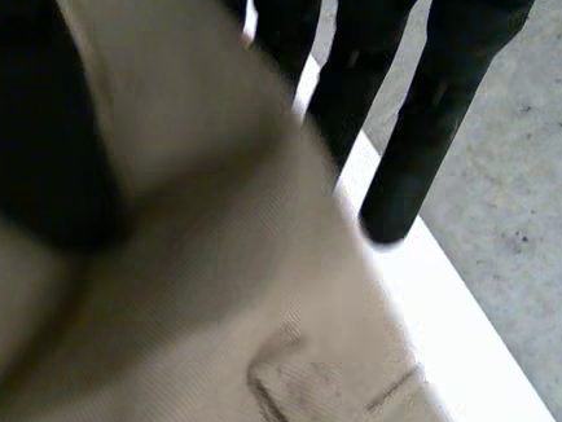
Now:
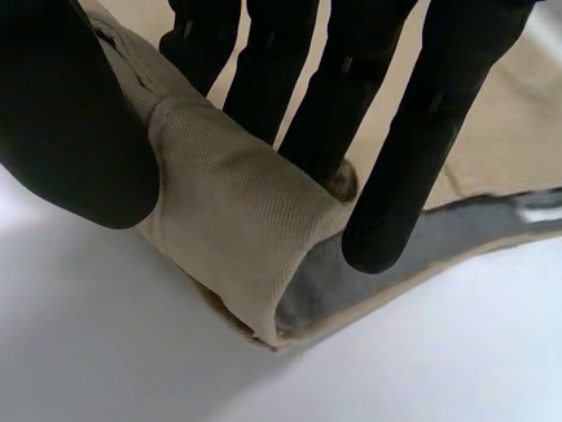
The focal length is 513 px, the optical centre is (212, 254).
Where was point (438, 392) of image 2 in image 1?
out of view
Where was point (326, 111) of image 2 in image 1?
moved
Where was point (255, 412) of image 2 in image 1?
out of view
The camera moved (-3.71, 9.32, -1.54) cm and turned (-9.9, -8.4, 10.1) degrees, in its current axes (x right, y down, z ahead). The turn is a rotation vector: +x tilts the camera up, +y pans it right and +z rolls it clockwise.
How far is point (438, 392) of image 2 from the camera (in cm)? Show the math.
Match in image 1: out of view, so can't triangulate
Depth by eye ≈ 19.2 cm
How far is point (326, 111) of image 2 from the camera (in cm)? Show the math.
Match in image 1: it moved, so can't triangulate
Depth by eye ≈ 13.5 cm
